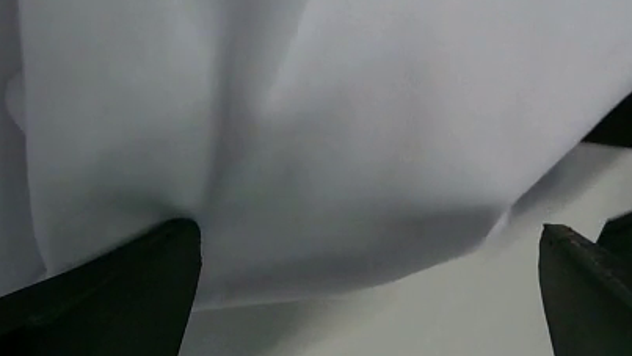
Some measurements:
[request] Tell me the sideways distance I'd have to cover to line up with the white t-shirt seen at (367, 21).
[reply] 0.1 centimetres right.
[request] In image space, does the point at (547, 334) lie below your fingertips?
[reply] Yes.
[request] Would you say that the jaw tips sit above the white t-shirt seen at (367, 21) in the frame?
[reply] No.
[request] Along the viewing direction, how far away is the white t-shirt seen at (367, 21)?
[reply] 13.6 centimetres.
